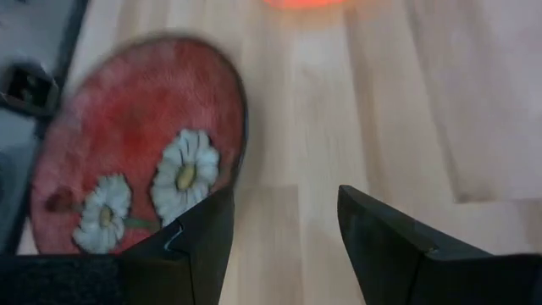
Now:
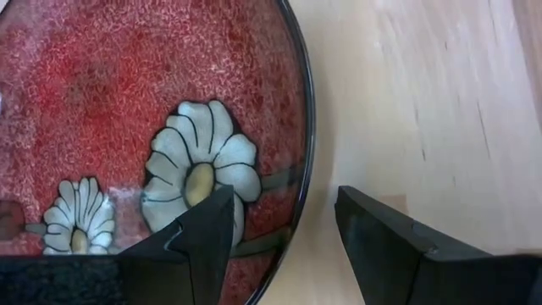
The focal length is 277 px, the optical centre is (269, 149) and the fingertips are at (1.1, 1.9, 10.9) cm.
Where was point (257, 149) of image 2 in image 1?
[220, 156]
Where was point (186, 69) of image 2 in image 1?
[188, 112]
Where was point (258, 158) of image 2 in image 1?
[220, 161]
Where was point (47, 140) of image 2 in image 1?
[96, 150]
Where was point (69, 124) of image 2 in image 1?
[113, 141]
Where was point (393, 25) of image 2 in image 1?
[306, 80]
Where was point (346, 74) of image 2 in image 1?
[275, 111]
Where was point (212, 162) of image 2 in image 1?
[195, 163]
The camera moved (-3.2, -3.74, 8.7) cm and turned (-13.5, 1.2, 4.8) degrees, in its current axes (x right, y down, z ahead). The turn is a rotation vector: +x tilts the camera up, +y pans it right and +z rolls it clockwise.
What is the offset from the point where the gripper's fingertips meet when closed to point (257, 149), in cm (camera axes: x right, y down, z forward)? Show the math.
Match in image 1: (220, 156)
Lens distortion: small
Without the rotation = (220, 156) rotated by (13.5, -1.2, -4.8) degrees = (211, 94)
Shift in y = 94 - 149 = -55 px
Pixels from centre = 94 - 149 = -55 px
Depth = (focal length * move down - pixels from centre * move ahead) / shift = (277 * (-3.74) - (-55) * 8.7) / (-55) = (-1035.98 - (-478.5)) / (-55) = -557.48 / (-55) = 10.1 cm
Right of the camera = (x - centre x) * depth / focal length = (257 - 269) * 10.1 / 277 = -0.4 cm
Down from the camera = (y - centre y) * depth / focal length = (149 - 149) * 10.1 / 277 = 0.0 cm
Offset = (right, down, depth) - fingertips = (-0.4, 0.0, 10.1) - (1.1, 1.9, 10.9) = (-1.5, -1.9, -0.8) cm
Would the fingertips close on that exact spot? no
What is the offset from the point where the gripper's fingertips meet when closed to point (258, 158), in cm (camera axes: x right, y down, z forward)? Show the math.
Match in image 1: (220, 161)
Lens distortion: small
Without the rotation = (220, 161) rotated by (13.5, -1.2, -4.8) degrees = (212, 99)
Shift in y = 99 - 158 = -59 px
Pixels from centre = 99 - 149 = -50 px
Depth = (focal length * move down - pixels from centre * move ahead) / shift = (277 * (-3.74) - (-50) * 8.7) / (-59) = (-1035.98 - (-435)) / (-59) = -600.98 / (-59) = 10.2 cm
Right of the camera = (x - centre x) * depth / focal length = (258 - 269) * 10.2 / 277 = -0.4 cm
Down from the camera = (y - centre y) * depth / focal length = (158 - 149) * 10.2 / 277 = 0.3 cm
Offset = (right, down, depth) - fingertips = (-0.4, 0.3, 10.2) - (1.1, 1.9, 10.9) = (-1.5, -1.6, -0.7) cm
Would the fingertips close on that exact spot? maybe
